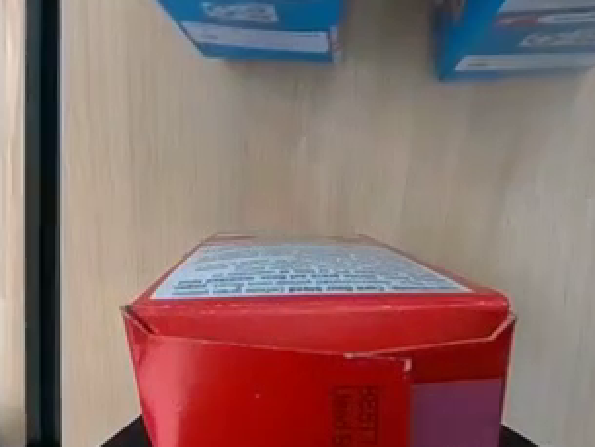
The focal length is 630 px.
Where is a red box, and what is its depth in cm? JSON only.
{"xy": [320, 432], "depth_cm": 6.4}
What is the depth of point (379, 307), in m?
0.065
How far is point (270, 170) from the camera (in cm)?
20.5
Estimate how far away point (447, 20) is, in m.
0.163
